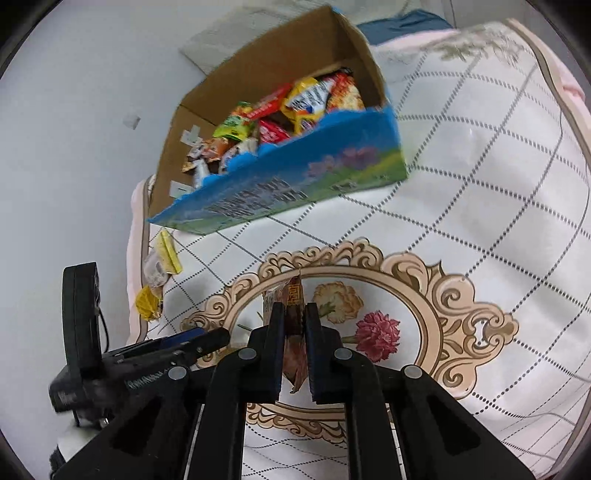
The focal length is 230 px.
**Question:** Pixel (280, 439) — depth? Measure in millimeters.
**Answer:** Roughly 180 millimeters.

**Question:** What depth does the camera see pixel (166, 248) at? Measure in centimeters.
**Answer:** I'd say 36.0 centimeters.

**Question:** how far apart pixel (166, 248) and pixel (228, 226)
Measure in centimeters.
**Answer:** Just about 13.3 centimeters.

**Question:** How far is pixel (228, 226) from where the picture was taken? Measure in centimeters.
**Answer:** Approximately 33.2 centimeters.

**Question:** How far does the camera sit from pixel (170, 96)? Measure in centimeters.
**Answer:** That's 92.7 centimeters.

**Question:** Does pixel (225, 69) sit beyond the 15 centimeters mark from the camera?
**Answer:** yes

